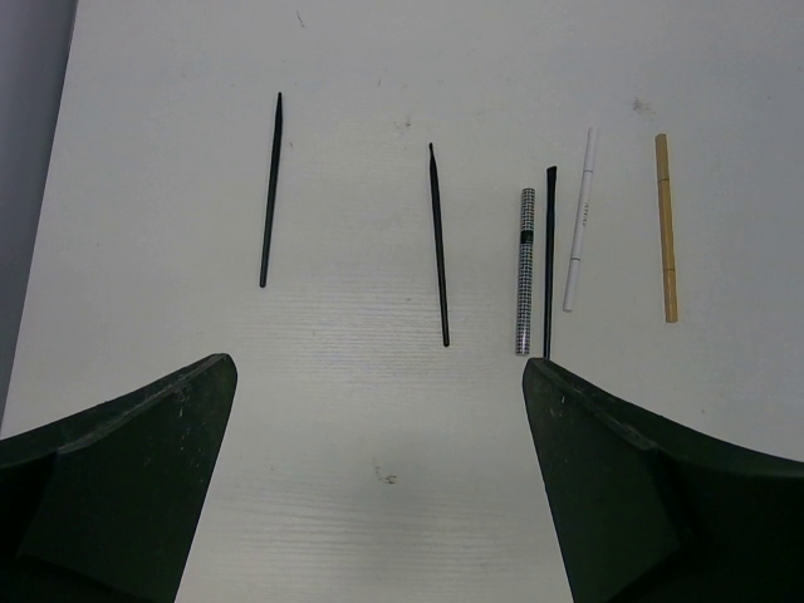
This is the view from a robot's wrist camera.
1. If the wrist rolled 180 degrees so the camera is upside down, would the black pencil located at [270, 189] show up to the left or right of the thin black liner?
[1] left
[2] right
2
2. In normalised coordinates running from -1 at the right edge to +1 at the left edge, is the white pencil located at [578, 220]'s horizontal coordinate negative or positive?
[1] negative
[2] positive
1
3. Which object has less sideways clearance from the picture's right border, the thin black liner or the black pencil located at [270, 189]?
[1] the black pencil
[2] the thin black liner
2
